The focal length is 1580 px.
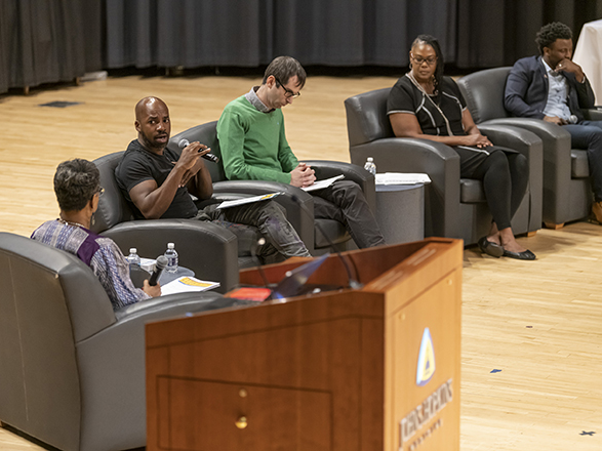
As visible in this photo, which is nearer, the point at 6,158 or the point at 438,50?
the point at 438,50

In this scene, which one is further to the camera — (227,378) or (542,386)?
(542,386)

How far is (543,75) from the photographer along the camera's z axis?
9.25 meters

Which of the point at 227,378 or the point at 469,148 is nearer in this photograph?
the point at 227,378

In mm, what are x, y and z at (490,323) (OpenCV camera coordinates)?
(803, 415, 6675)

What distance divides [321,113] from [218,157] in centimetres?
792

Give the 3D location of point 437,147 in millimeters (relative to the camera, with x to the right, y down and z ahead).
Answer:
(701, -403, 8101)

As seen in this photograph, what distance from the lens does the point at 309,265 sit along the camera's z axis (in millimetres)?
2691

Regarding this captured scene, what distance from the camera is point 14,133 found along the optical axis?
44.0 feet

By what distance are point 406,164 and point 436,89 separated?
1.58 feet

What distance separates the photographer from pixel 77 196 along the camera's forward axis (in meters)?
4.51

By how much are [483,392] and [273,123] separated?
2262 millimetres

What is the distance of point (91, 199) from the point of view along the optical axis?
15.1 feet

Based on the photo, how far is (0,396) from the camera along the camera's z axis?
4908 millimetres

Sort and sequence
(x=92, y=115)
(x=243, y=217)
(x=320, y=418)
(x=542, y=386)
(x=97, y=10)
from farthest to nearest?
(x=97, y=10) → (x=92, y=115) → (x=243, y=217) → (x=542, y=386) → (x=320, y=418)

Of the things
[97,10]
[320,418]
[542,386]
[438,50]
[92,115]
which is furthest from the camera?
[97,10]

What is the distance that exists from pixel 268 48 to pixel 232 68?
0.90 meters

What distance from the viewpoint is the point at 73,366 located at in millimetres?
4387

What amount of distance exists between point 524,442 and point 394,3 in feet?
43.7

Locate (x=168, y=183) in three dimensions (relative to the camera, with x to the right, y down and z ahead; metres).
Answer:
(-0.50, -0.16, 5.93)

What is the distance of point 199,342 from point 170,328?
64mm

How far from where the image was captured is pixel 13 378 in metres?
4.76

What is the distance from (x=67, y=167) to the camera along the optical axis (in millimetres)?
4518
